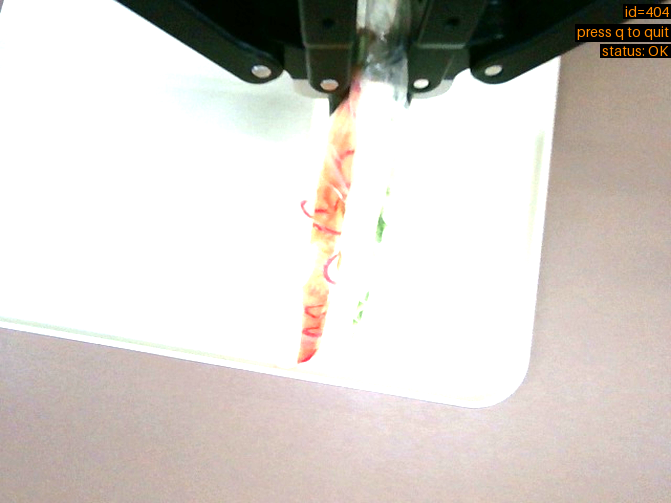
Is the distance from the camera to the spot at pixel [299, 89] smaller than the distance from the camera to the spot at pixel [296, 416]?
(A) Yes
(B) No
A
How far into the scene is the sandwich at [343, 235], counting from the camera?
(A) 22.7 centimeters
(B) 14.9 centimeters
B
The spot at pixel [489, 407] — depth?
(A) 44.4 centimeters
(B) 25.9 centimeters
B
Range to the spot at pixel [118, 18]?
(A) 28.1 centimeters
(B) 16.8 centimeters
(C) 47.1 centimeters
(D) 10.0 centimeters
A
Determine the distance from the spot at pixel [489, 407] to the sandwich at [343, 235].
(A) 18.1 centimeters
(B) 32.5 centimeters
A
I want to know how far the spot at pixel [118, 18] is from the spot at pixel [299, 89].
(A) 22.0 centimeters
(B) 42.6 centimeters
A
